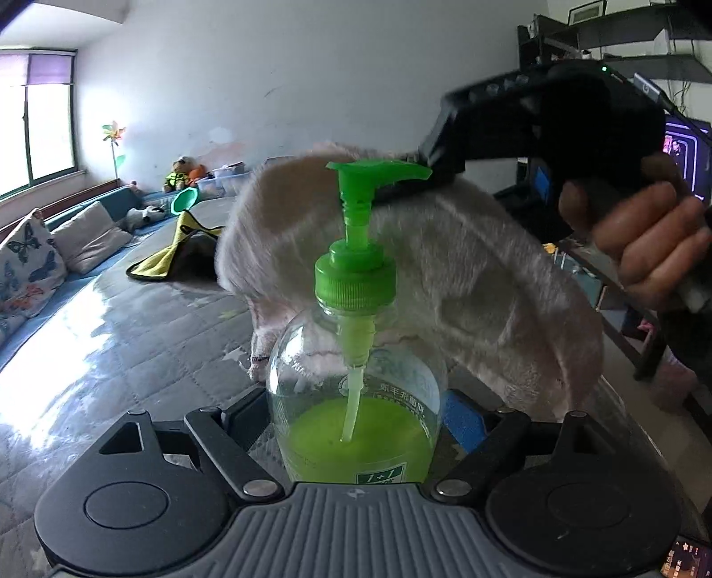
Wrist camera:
From the lens, point 242,315 is about 13.1 inches away.
Along the camera's viewing axis, point 345,256 is 3.9 inches out.
Point 114,140 lies at roughly 76.7 inches from the camera.
Measured point to point, point 345,256 and point 160,291 are 15.4 inches apart.
As the crow flies, point 150,80 to point 192,290 is 108.4 inches.
Point 600,453 is at a depth of 2.7 inches.
